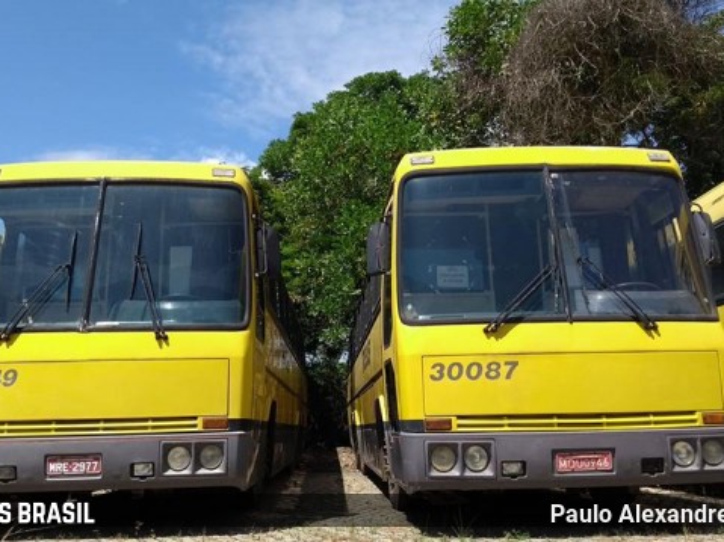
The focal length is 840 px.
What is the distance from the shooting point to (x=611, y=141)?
12857 millimetres

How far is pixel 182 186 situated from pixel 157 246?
1.90ft

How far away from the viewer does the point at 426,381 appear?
5.86m

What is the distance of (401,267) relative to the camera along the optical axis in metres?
6.35

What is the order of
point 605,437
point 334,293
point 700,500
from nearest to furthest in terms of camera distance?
point 605,437, point 700,500, point 334,293

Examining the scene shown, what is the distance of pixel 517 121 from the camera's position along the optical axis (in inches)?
528

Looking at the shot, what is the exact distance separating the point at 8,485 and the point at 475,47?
35.8ft

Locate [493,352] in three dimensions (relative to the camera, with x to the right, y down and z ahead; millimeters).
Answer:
(917, 570, 5886)

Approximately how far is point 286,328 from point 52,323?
5.01 meters

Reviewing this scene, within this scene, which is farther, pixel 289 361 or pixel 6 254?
pixel 289 361

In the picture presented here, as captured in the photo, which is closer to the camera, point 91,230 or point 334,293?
point 91,230

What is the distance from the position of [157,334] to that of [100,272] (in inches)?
27.4

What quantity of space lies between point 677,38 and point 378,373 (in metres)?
7.92

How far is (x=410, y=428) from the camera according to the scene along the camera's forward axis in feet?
19.2

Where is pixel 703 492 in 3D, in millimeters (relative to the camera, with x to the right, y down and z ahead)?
(3646, 2373, 9041)

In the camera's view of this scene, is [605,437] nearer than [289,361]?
Yes

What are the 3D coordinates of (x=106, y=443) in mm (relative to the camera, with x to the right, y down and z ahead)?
(-1800, 1214, 5903)

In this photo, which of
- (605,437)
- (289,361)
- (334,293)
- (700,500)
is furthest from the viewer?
(334,293)

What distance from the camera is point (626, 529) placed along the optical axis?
645cm

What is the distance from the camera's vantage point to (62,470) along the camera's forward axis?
19.2 ft

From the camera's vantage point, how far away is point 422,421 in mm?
5808

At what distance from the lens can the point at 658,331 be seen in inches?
234

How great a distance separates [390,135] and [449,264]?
34.1 feet
